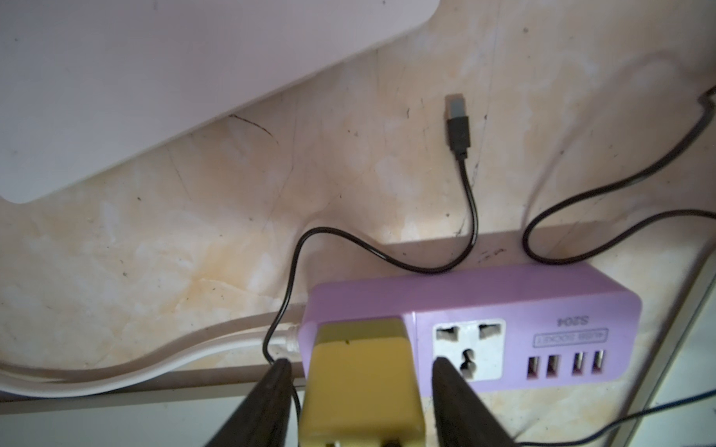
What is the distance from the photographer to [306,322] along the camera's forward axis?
12.5 cm

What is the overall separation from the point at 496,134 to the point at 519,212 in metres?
0.041

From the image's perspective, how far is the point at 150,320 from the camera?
0.160 metres

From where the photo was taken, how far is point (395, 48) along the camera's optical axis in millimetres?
115

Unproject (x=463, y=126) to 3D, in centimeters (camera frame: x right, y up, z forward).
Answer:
(4.8, 4.1, 12.0)

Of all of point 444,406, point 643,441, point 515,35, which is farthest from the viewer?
point 643,441

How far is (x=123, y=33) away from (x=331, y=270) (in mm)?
129

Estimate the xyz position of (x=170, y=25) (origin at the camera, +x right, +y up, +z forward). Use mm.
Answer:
(-72, 71, 101)

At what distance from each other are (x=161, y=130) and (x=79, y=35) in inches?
1.60

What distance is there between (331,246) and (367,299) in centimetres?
3.3

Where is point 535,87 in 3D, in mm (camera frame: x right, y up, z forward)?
(80, 57, 119)

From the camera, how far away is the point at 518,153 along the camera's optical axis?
0.128 metres

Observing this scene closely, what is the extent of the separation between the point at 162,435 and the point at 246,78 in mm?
210

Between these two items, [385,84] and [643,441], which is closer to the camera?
[385,84]

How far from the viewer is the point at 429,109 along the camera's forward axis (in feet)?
0.401

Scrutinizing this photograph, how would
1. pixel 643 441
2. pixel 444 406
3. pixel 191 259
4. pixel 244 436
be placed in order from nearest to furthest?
pixel 244 436
pixel 444 406
pixel 191 259
pixel 643 441

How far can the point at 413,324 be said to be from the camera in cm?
12.2

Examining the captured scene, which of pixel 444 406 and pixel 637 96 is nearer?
pixel 444 406

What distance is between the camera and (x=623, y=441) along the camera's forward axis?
0.174m

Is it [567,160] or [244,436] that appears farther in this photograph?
[567,160]

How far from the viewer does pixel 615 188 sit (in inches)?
5.15

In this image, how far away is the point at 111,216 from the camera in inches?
5.51

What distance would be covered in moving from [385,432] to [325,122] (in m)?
0.115
